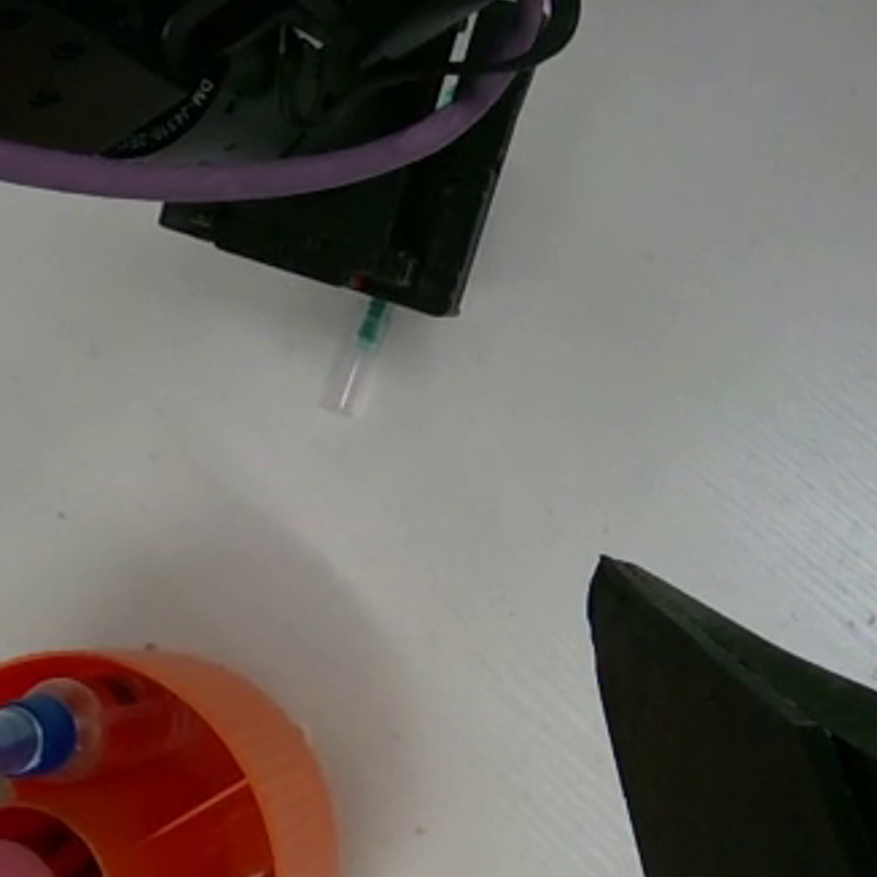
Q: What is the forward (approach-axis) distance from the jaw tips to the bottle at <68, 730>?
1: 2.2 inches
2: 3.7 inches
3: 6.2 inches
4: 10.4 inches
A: 1
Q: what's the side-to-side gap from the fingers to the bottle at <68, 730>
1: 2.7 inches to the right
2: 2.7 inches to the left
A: 2
